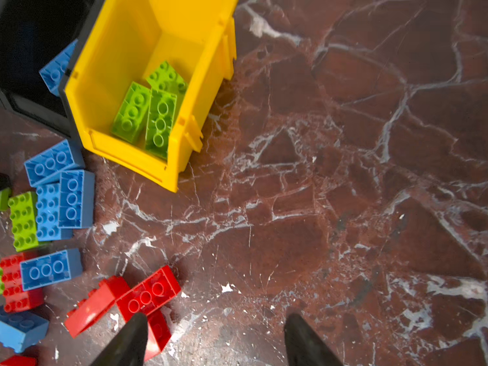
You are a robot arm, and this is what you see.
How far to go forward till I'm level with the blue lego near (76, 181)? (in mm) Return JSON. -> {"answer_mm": 185}
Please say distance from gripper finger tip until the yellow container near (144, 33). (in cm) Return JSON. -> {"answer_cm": 29.4}
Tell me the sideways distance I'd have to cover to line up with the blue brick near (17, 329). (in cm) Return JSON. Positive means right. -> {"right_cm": -22.3}
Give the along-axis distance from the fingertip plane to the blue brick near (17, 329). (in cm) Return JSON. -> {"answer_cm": 9.6}
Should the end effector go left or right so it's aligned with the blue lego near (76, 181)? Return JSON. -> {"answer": "left"}
